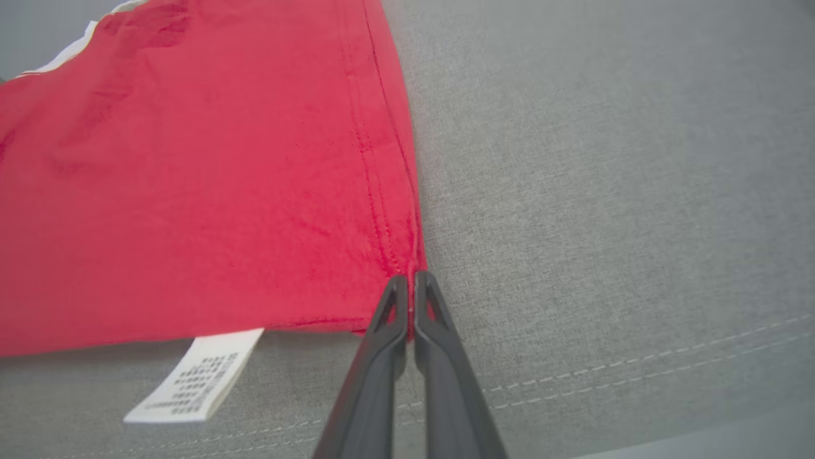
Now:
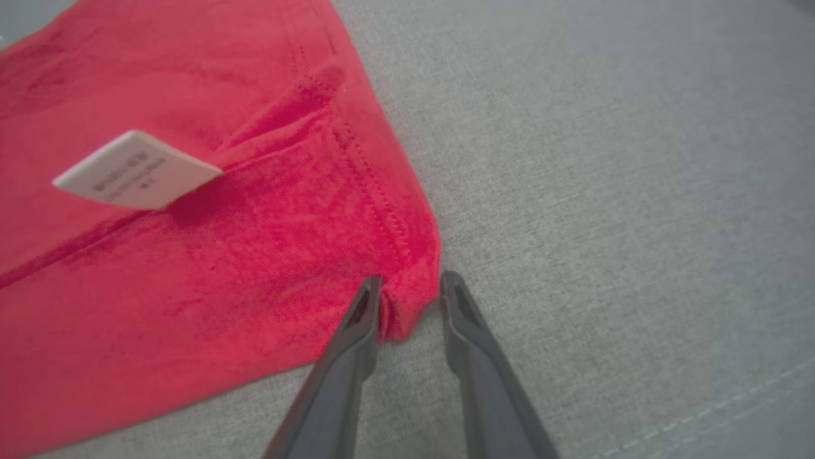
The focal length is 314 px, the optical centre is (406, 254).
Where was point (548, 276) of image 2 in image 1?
[528, 233]
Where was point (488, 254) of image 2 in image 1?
[483, 212]
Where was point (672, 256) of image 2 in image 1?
[633, 227]
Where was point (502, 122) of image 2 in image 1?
[511, 112]
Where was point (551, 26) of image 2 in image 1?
[567, 34]
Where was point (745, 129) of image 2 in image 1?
[722, 129]
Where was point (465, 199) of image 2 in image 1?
[471, 170]
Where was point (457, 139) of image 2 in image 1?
[472, 124]
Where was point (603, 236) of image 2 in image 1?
[577, 206]
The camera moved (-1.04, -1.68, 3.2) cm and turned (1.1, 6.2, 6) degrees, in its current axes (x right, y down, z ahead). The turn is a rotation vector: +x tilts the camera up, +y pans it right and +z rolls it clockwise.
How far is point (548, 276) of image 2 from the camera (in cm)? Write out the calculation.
In image 1: (528, 233)
Lens distortion: small
Corrected for the turn = (528, 233) rotated by (-1.1, -6.2, -6) degrees = (488, 229)
Shift in x = 488 - 548 = -60 px
Pixels from centre = 488 - 406 = 82 px
Depth = (focal length * move right - pixels from centre * move ahead) / shift = (314 * (-1.04) - 82 * 3.2) / (-60) = (-326.56 - 262.4) / (-60) = -588.96 / (-60) = 9.8 cm
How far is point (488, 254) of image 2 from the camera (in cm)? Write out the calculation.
In image 1: (483, 212)
Lens distortion: small
Corrected for the turn = (483, 212) rotated by (-1.1, -6.2, -6) degrees = (443, 213)
Shift in x = 443 - 488 = -45 px
Pixels from centre = 443 - 406 = 37 px
Depth = (focal length * move right - pixels from centre * move ahead) / shift = (314 * (-1.04) - 37 * 3.2) / (-45) = (-326.56 - 118.4) / (-45) = -444.96 / (-45) = 9.9 cm
